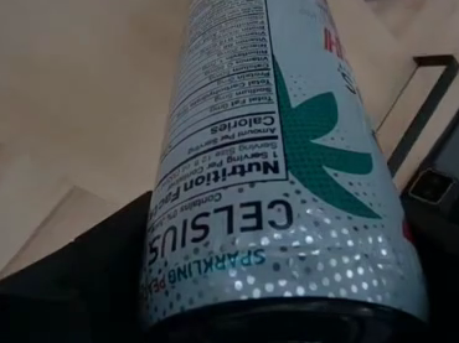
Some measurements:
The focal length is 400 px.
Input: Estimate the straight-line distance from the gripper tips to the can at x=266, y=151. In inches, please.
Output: 1.4
